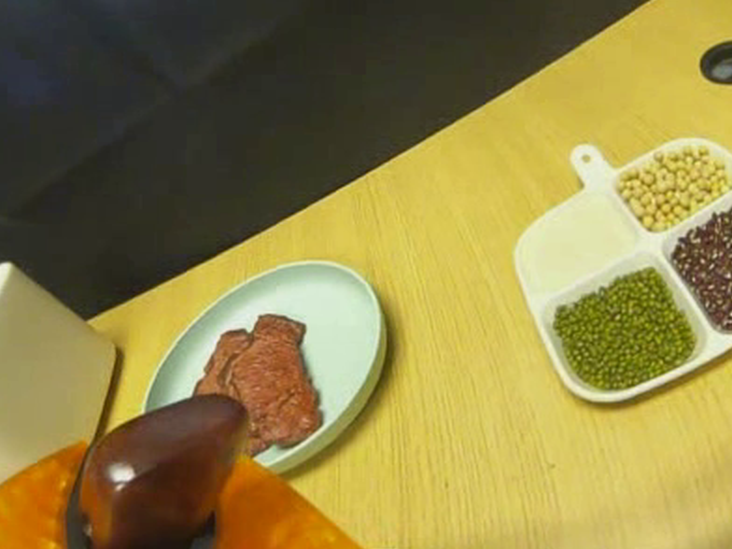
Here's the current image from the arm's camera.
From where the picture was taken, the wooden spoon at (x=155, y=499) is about 0.094 metres away.
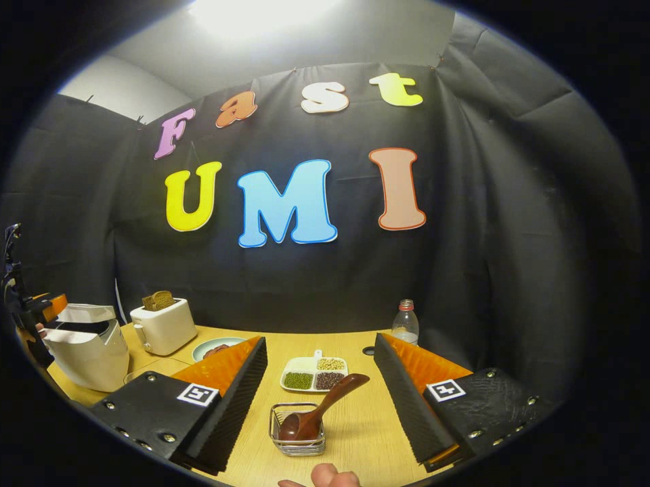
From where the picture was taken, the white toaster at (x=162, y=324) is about 0.476 metres away.
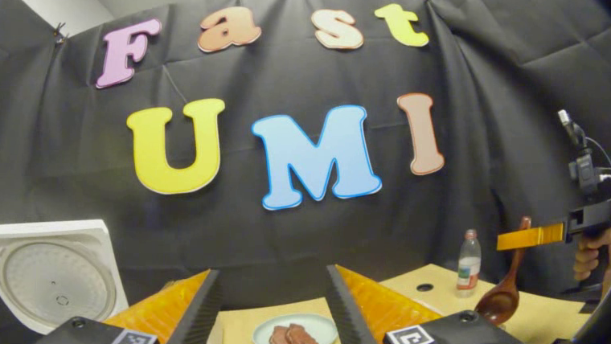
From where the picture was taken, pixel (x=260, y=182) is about 0.774 metres away.
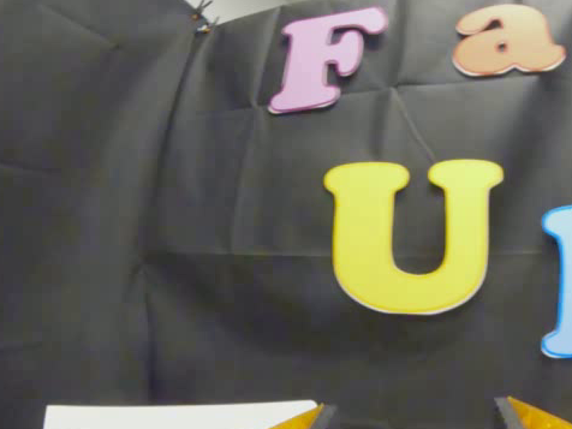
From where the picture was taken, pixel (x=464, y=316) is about 0.614 metres away.
